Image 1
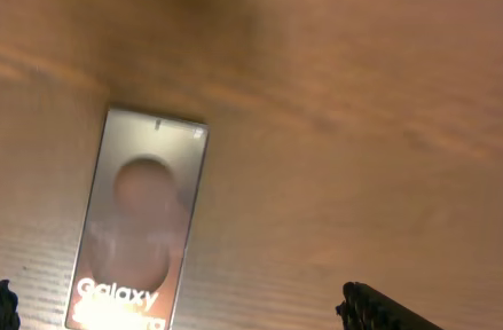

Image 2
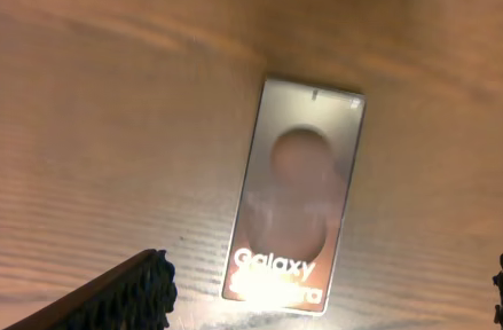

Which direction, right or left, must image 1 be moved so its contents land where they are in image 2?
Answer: right
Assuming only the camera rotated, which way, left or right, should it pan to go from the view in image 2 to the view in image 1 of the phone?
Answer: right
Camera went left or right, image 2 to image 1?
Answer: right
